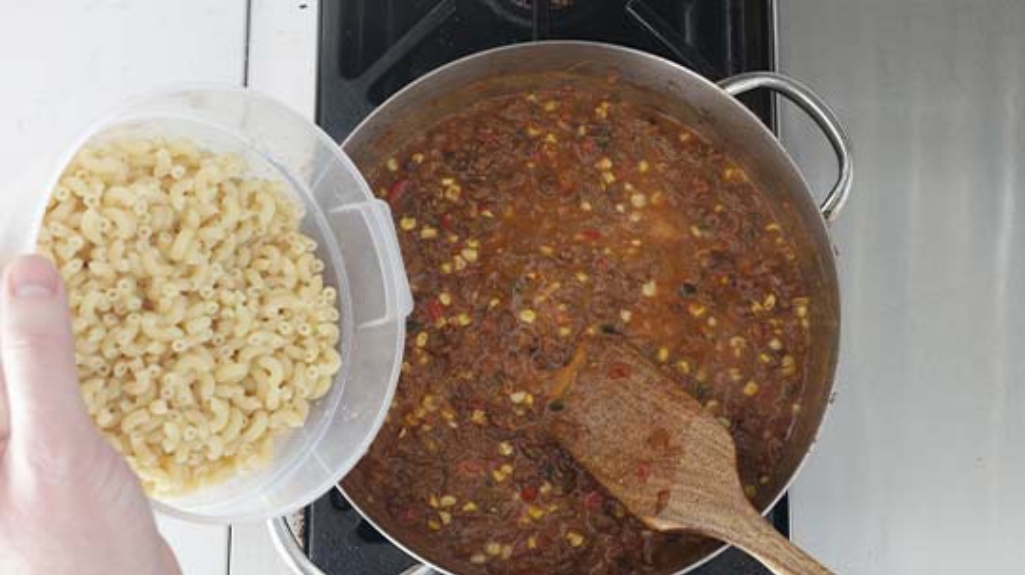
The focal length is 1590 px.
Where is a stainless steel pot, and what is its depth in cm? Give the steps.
Pixel: (714, 128)
Edge pixels: (298, 572), (765, 76)
Span in pixels = √((765 - 298)² + (572 - 76)²) = 681 px
Physical span ≈ 39.4 cm
Depth = focal length · physical span / span in pixels = 1590 · 39.4 / 681 = 92.0 cm
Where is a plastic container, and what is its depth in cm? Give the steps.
Pixel: (344, 266)
Edge pixels: (109, 118), (374, 433)
Span in pixels = √((374 - 109)² + (433 - 118)²) = 412 px
Physical span ≈ 21.3 cm
Depth = focal length · physical span / span in pixels = 1590 · 21.3 / 412 = 82.2 cm
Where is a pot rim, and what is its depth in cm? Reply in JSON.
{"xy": [805, 200], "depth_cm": 91.1}
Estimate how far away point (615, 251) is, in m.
0.927
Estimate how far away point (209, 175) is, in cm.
78.2
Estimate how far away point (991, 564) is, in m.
0.985
